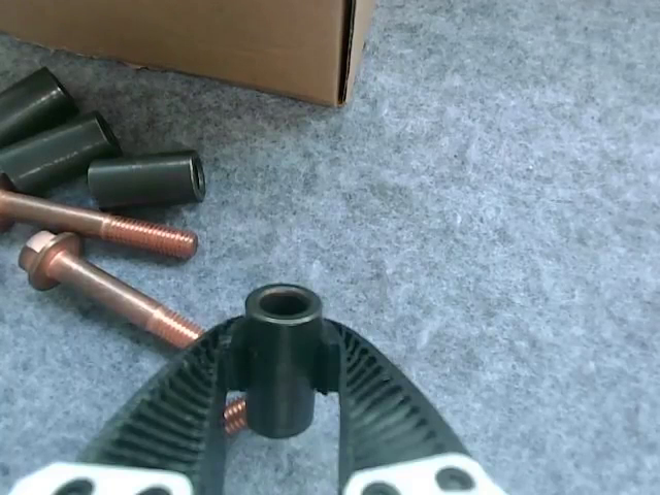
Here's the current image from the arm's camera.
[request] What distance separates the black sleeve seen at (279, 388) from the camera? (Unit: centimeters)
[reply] approximately 11.6 centimeters
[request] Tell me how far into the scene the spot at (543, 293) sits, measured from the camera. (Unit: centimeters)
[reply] approximately 15.4 centimeters
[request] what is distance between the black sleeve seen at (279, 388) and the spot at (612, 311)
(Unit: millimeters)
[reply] approximately 110 millimeters
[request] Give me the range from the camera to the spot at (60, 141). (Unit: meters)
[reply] approximately 0.160 meters
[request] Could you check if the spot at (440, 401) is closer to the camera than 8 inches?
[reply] yep
